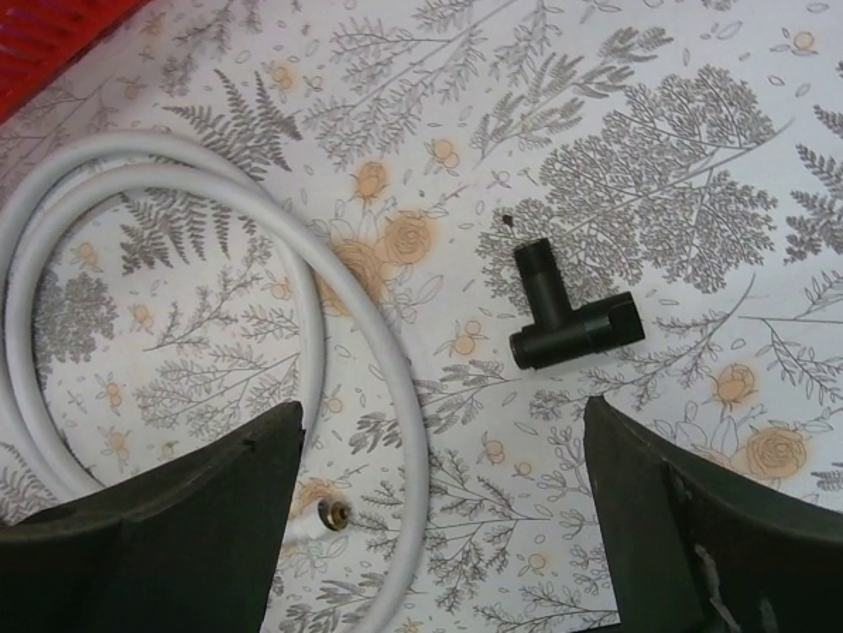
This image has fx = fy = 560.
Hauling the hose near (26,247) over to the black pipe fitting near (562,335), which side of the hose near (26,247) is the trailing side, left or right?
left
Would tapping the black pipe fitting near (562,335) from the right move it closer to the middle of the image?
yes
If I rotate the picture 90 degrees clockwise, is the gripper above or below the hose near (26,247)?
below
